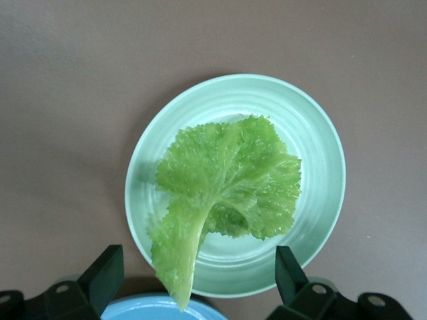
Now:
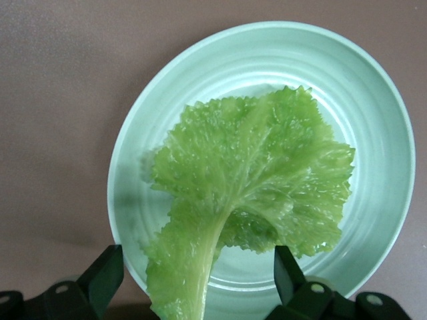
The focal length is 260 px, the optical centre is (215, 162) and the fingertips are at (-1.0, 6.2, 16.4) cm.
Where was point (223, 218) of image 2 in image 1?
[206, 210]
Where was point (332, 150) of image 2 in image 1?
[284, 161]
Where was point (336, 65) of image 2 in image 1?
[287, 100]
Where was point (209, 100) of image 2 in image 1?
[196, 125]
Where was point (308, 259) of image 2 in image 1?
[269, 240]
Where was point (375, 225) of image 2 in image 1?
[320, 214]
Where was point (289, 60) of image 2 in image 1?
[253, 97]
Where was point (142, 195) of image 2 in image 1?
[149, 195]
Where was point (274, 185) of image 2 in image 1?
[243, 186]
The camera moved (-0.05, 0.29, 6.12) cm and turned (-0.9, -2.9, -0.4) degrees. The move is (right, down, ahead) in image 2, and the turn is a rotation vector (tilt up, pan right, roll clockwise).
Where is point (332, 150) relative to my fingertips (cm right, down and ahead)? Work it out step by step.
Match in image 1: (284, 161)
Lens distortion: small
Corrected for the turn = (284, 161) rotated by (0.9, 2.9, 0.4) degrees = (298, 157)
Parallax in x = 298 − 332 = -34 px
Pixels from centre = 298 − 215 = 83 px
Depth = (focal length × move right − pixels from centre × move ahead) ÷ parallax = (260 × (-0.05) − 83 × 6.12) ÷ (-34) = (-13 − 507.96) ÷ (-34) = -520.96 ÷ (-34) = 15.3 cm
Right of the camera = (x − centre x) × depth ÷ focal length = (332 − 215) × 15.3 ÷ 260 = 6.9 cm
Down from the camera = (y − centre y) × depth ÷ focal length = (150 − 162) × 15.3 ÷ 260 = -0.7 cm
Offset = (right, down, depth) − fingertips = (6.9, -0.7, 15.3) − (-1.0, 6.2, 16.4) = (7.9, -6.9, -1.1) cm
Between the fingers? no
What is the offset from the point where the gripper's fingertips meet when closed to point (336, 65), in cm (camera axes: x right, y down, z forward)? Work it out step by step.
Match in image 1: (287, 100)
Lens distortion: small
Corrected for the turn = (287, 100) rotated by (0.9, 2.9, 0.4) degrees = (302, 95)
Parallax in x = 302 − 336 = -34 px
Pixels from centre = 302 − 215 = 87 px
Depth = (focal length × move right − pixels from centre × move ahead) ÷ parallax = (260 × (-0.05) − 87 × 6.12) ÷ (-34) = (-13 − 532.44) ÷ (-34) = -545.44 ÷ (-34) = 16.0 cm
Right of the camera = (x − centre x) × depth ÷ focal length = (336 − 215) × 16.0 ÷ 260 = 7.4 cm
Down from the camera = (y − centre y) × depth ÷ focal length = (65 − 162) × 16.0 ÷ 260 = -6.0 cm
Offset = (right, down, depth) − fingertips = (7.4, -6.0, 16.0) − (-1.0, 6.2, 16.4) = (8.4, -12.2, -0.4) cm
Between the fingers? no
